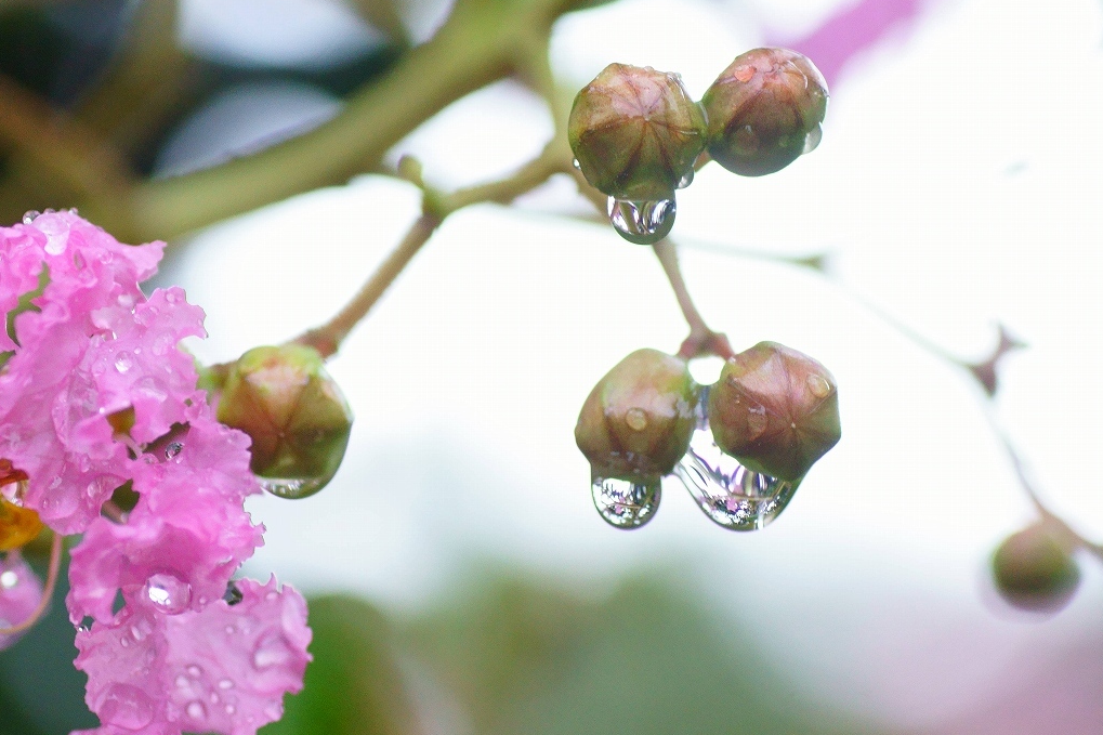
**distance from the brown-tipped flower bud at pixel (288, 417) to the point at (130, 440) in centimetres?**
0.9

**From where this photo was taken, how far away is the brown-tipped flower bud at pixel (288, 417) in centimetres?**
10.4

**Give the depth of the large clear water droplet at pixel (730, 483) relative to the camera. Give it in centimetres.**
10.9

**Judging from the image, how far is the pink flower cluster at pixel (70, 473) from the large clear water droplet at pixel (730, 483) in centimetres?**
3.6

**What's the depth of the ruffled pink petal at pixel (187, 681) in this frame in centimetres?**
10.3

